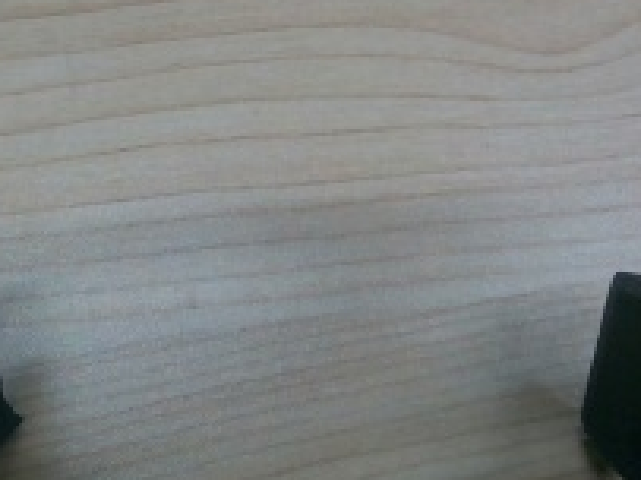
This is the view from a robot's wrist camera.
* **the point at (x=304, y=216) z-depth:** 12 cm
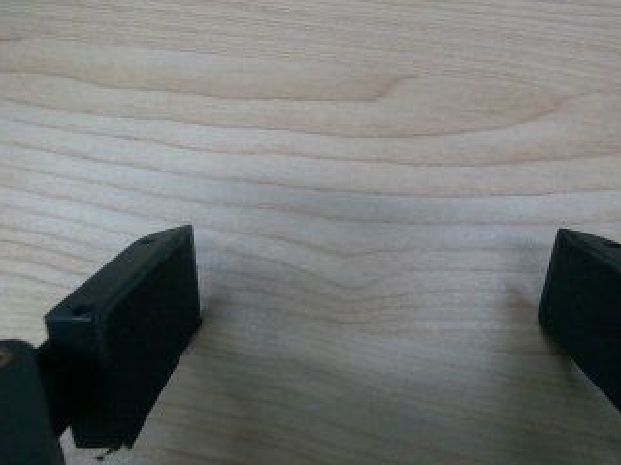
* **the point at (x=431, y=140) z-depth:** 12 cm
